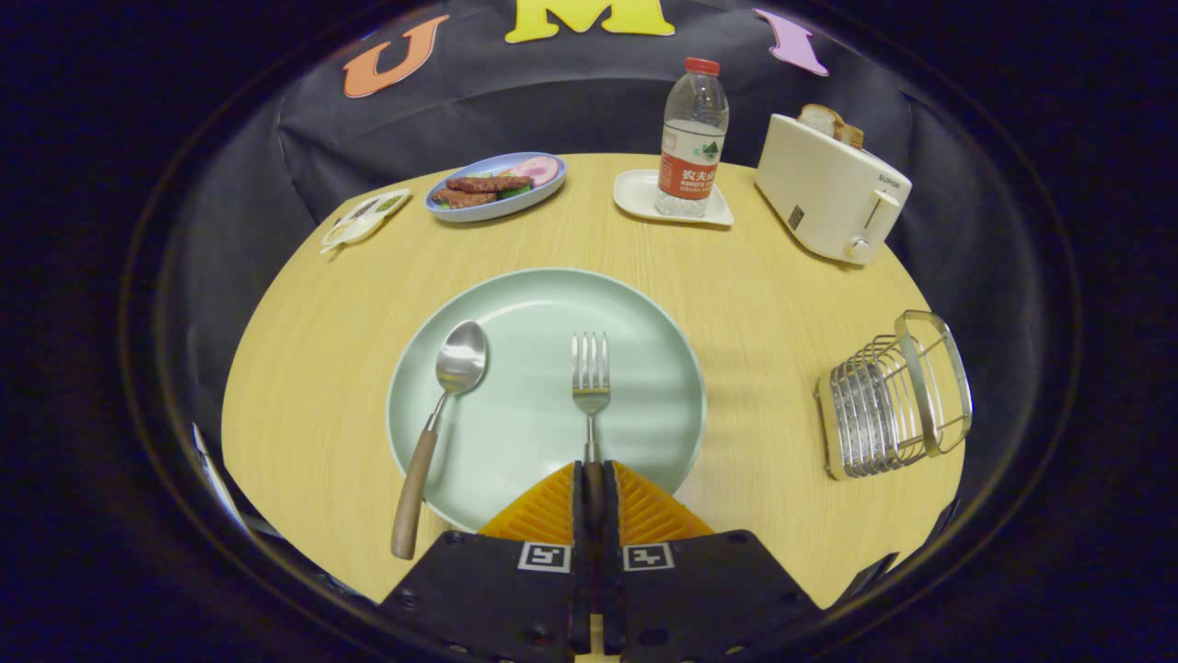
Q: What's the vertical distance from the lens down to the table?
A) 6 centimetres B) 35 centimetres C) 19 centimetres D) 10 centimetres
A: C
